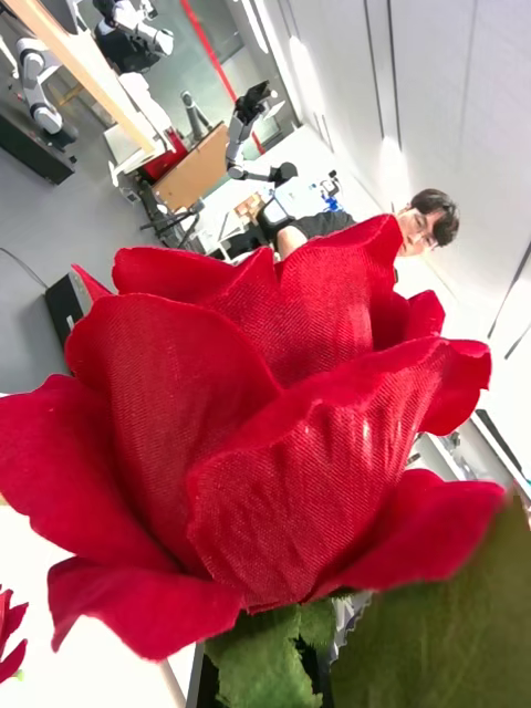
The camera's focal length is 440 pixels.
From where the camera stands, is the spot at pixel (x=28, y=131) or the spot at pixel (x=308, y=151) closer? The spot at pixel (x=28, y=131).
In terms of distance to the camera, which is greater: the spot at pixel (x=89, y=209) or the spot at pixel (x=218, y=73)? The spot at pixel (x=218, y=73).
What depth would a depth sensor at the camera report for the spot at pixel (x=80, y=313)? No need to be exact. 2.1 meters.
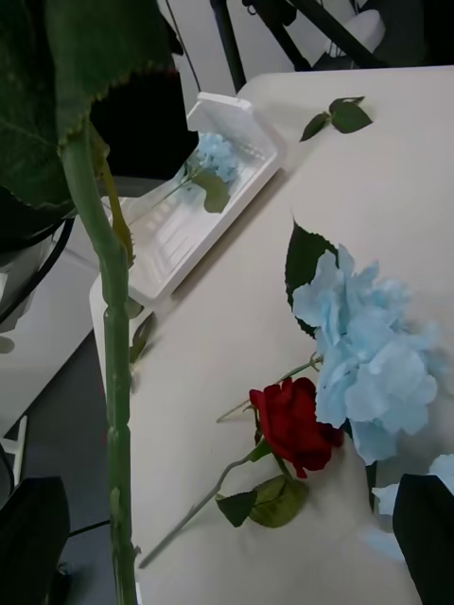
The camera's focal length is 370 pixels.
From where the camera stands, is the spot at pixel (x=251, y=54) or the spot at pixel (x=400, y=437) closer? The spot at pixel (x=400, y=437).
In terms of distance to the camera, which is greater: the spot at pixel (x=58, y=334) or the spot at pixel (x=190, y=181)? The spot at pixel (x=58, y=334).
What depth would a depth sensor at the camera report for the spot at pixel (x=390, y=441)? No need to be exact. 0.3 meters.
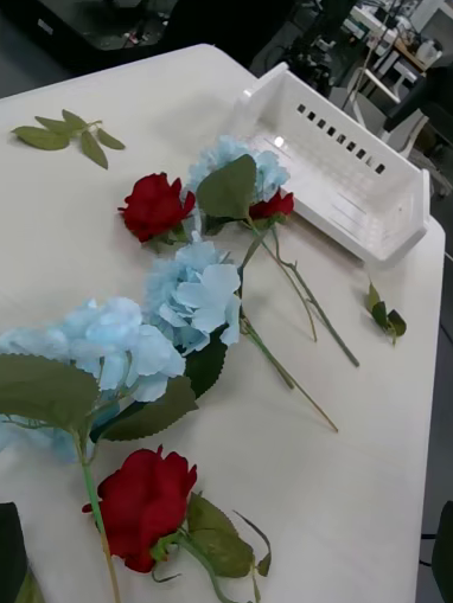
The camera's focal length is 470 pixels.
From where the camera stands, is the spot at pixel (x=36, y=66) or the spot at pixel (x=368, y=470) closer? The spot at pixel (x=368, y=470).
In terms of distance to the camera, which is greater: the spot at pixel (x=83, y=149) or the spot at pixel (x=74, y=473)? The spot at pixel (x=83, y=149).
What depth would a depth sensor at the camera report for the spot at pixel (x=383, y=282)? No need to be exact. 0.8 meters.
